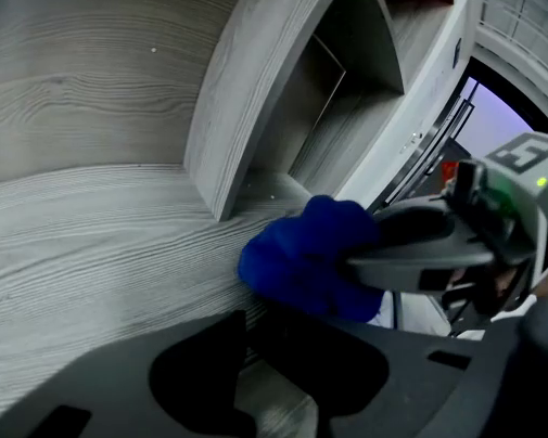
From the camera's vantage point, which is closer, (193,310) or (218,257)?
(193,310)

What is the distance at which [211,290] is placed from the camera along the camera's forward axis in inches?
4.19

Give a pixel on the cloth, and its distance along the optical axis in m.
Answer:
(305, 257), 0.101 m

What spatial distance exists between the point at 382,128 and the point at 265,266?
32.2 centimetres

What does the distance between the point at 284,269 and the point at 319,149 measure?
0.320m

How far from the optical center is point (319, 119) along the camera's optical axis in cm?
33.4

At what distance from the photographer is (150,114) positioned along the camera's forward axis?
15.1cm

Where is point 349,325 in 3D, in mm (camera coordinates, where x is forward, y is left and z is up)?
(60, -34, -47)

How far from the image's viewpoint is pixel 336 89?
0.295m

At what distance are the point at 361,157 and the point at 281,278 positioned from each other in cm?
29.2

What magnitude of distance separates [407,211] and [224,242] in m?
0.166

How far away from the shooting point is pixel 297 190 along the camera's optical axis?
0.348 metres

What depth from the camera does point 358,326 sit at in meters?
0.058

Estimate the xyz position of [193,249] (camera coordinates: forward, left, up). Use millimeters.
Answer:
(126, 67, -25)

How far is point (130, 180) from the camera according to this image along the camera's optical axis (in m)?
0.152

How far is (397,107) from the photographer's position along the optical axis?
22.8cm

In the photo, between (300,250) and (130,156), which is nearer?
(300,250)

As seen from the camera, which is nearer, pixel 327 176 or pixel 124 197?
pixel 124 197
